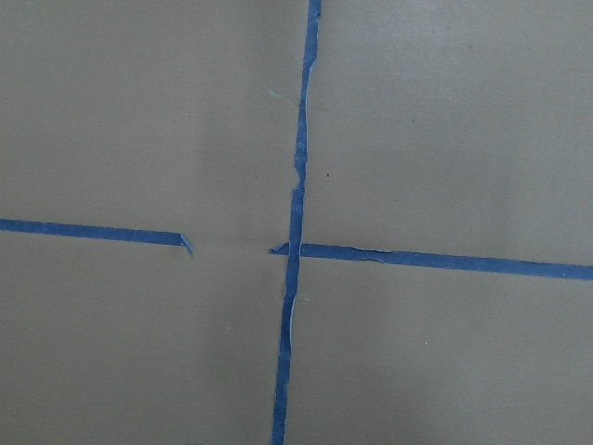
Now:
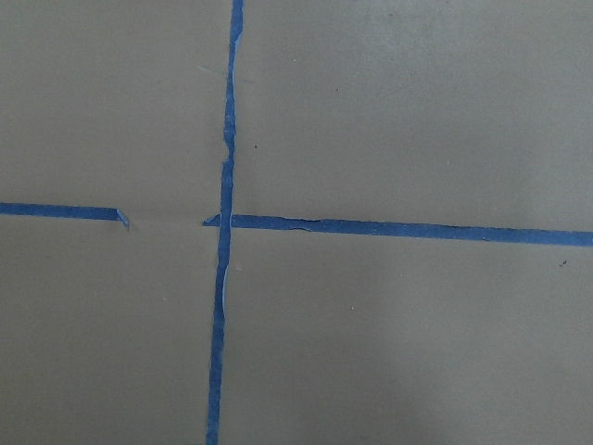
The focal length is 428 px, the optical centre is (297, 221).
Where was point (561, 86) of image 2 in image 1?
out of view
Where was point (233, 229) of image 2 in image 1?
[302, 258]
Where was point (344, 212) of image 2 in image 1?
[418, 245]
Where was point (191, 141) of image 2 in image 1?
[260, 167]
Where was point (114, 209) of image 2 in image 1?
[178, 234]
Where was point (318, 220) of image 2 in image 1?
[391, 251]
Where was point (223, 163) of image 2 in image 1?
[293, 191]
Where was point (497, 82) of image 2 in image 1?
[578, 117]
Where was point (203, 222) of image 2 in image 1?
[270, 250]
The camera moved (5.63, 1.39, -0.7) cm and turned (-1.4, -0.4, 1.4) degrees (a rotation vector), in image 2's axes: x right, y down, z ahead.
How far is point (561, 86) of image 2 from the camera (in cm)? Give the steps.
Match in image 1: out of view, so can't triangulate
Depth by eye: about 29.9 cm
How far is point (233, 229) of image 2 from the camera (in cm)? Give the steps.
Match in image 1: (302, 258)
Lens distortion: small
Without the rotation = (302, 258) rotated by (1.4, 0.4, -1.4) degrees = (306, 247)
Shift in x = 306 - 233 = 73 px
Pixels from centre = 306 - 297 = 9 px
Depth = (focal length * move right - pixels from centre * move ahead) / shift = (428 * 5.63 - 9 * (-0.7)) / 73 = (2409.64 - (-6.3)) / 73 = 2415.94 / 73 = 33.1 cm
